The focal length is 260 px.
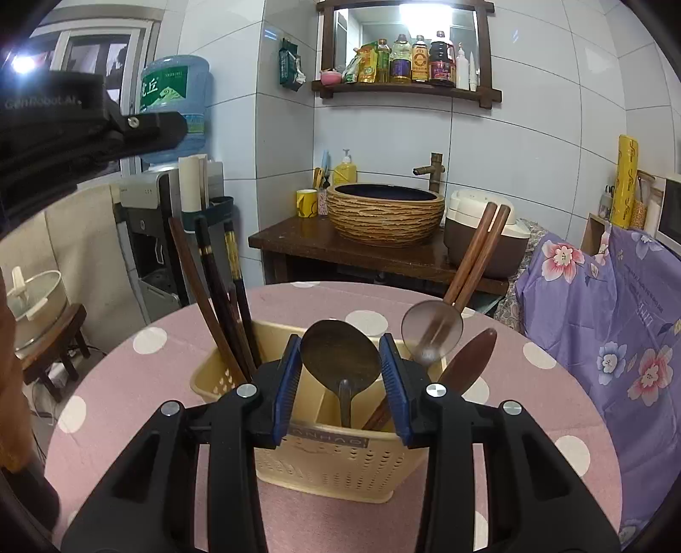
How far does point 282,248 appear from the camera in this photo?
0.782 meters

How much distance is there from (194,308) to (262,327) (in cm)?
34.7

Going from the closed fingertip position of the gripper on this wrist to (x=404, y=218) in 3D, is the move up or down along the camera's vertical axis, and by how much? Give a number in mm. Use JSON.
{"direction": "up", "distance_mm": 184}

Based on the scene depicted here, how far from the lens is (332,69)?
0.832 meters

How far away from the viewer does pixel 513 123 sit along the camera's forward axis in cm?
72.9

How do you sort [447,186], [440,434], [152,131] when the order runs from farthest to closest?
[447,186] > [152,131] > [440,434]

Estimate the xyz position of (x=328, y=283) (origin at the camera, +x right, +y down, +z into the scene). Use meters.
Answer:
(-0.026, 0.018, 0.546)

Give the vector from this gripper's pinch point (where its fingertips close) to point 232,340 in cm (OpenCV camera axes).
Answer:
(-7.1, 0.6, 2.7)

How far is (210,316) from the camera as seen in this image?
14.4 centimetres

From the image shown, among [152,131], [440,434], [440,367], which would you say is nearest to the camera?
[440,434]

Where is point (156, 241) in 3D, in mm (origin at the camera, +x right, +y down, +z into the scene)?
(-636, -115, 736)

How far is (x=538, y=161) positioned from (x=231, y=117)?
3.821 ft

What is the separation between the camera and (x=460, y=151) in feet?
2.853

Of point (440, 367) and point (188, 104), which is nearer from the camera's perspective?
point (440, 367)

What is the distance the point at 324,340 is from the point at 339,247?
0.625 metres

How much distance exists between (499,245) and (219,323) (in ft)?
1.923

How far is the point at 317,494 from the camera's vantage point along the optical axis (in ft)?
0.585

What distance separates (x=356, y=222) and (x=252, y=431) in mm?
675

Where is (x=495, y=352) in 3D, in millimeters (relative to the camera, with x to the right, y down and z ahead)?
(247, 123, 353)

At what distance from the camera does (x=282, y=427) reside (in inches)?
2.88

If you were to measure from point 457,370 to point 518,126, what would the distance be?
3.576 feet

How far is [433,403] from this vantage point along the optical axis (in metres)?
0.072

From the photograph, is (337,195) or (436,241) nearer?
(337,195)

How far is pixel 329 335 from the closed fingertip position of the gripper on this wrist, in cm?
1.5

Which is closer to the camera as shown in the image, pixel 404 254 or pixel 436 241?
pixel 404 254

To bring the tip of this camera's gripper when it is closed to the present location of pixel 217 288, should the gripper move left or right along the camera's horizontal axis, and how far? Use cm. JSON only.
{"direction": "left", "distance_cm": 7.7}

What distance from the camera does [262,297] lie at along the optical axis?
48.6 cm
